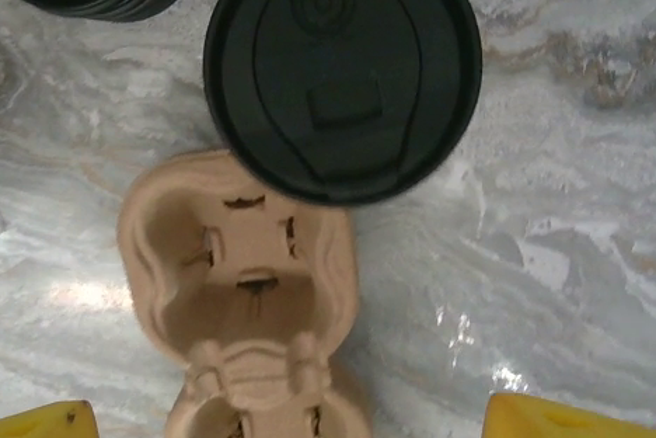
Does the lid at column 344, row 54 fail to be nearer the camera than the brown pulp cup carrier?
No.

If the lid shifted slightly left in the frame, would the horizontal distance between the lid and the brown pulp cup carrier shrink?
Yes.

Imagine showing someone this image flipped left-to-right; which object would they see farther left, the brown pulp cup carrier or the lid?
The lid.

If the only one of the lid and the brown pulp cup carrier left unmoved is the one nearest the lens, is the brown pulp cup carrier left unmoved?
No.

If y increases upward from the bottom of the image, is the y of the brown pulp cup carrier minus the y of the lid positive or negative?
Negative.

